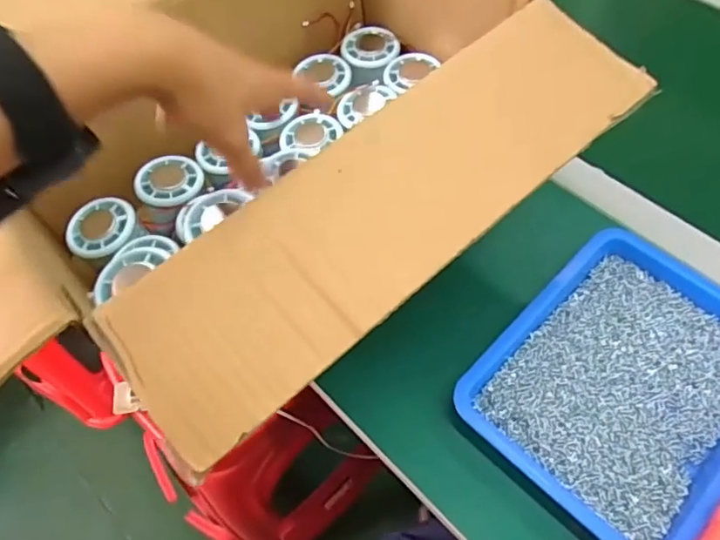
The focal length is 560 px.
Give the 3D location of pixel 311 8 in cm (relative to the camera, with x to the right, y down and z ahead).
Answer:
(-4.7, -25.2, 54.1)

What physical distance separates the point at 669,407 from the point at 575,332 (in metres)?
0.084

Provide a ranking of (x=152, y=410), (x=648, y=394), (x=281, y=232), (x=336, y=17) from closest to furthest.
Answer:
(x=152, y=410) → (x=281, y=232) → (x=648, y=394) → (x=336, y=17)

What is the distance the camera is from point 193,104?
0.288 meters

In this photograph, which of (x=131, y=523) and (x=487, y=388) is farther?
(x=131, y=523)

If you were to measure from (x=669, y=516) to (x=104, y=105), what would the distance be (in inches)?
16.35

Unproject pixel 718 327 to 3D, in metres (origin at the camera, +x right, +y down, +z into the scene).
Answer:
(0.281, 0.045, 0.441)

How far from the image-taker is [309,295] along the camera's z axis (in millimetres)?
302

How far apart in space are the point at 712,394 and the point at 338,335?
306 mm

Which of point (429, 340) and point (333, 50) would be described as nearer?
point (429, 340)

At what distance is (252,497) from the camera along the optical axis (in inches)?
30.49

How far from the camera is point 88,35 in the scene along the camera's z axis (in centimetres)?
24.3

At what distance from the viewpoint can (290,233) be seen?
1.021 feet

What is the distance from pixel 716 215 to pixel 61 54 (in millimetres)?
1618

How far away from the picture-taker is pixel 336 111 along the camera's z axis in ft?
1.706

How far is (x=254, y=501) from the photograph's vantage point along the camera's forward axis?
0.782 metres

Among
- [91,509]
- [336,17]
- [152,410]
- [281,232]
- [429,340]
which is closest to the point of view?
[152,410]

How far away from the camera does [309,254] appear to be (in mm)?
309

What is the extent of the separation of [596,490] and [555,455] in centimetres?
3.3

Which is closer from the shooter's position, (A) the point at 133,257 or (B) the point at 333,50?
(A) the point at 133,257

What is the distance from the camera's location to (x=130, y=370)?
0.931 ft

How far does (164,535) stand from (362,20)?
1181 millimetres

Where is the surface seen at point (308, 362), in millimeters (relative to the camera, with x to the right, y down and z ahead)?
(-27, 48, 289)
